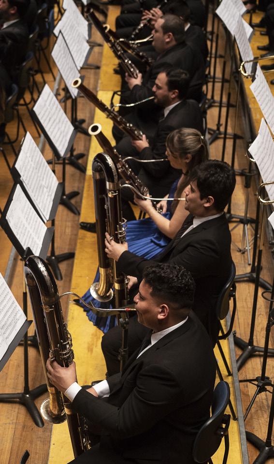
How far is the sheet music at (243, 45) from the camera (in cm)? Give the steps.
Edge pixels: (236, 19), (251, 72)
Real span: about 33.9 cm
Span in the image = sqrt((251 - 236)^2 + (72 - 19)^2) = 55 px
Focal length: about 1240 px
Depth = focal length * real span / span in the image = 1240 * 33.9 / 55 = 764.3 cm
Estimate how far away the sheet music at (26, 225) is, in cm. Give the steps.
Edge pixels: (8, 199), (46, 257)
Real span: about 29.2 cm
Span in the image = sqrt((46 - 8)^2 + (257 - 199)^2) = 69 px
Depth = focal length * real span / span in the image = 1240 * 29.2 / 69 = 524.8 cm
